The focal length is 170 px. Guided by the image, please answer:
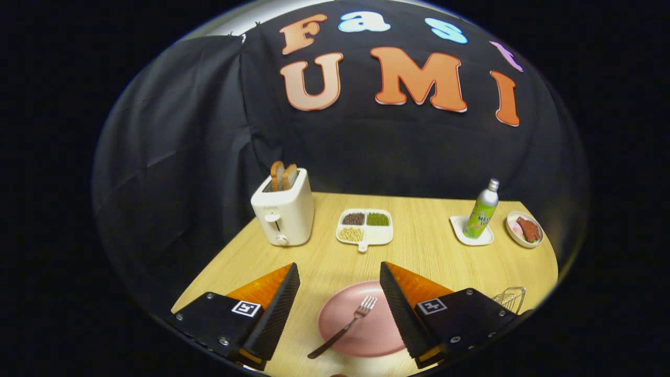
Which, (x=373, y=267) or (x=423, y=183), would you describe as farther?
(x=423, y=183)

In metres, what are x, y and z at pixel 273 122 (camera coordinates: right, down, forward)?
(-0.322, -0.408, 0.720)

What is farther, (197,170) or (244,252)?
(197,170)

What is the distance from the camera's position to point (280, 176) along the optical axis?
16.52 inches

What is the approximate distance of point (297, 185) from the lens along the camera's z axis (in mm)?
417

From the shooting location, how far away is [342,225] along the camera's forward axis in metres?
0.493

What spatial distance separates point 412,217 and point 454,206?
0.662 feet

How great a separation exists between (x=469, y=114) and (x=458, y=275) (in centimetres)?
62.0

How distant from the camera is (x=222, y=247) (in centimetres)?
83.9

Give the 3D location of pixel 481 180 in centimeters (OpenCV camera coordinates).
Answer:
(61.5, -7.2, 55.5)

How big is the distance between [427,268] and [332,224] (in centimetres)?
31.8

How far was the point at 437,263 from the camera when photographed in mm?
334

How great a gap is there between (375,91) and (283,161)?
0.582 metres

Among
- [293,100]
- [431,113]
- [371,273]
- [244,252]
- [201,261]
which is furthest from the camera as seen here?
[201,261]

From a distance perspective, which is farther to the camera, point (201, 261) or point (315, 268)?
point (201, 261)

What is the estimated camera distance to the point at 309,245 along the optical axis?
44.2 cm

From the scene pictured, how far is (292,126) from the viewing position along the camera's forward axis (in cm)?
70.8

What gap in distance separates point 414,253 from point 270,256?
37.3 centimetres

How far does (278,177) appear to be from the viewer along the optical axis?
41.3cm

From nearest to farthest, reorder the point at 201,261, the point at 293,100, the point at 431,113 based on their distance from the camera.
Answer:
the point at 431,113
the point at 293,100
the point at 201,261

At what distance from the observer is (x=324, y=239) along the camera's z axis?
0.466 m

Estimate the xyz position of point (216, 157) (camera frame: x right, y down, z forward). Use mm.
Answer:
(-617, -220, 682)

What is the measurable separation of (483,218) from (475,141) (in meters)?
0.388
